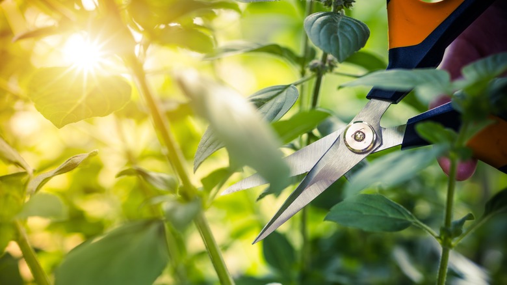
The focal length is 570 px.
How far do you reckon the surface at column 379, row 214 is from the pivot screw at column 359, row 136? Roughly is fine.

The straight-line distance between the surface at column 379, row 214 and the pivot screw at column 359, row 136 is 3 cm.

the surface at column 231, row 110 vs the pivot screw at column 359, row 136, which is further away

Out of the surface at column 231, row 110 and the pivot screw at column 359, row 136, the one further from the camera is the pivot screw at column 359, row 136.

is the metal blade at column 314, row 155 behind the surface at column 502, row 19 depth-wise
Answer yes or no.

no

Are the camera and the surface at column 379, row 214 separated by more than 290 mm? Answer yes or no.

no

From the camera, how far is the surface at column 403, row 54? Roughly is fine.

Measured from the camera, the surface at column 403, row 54 is 18 cm away.

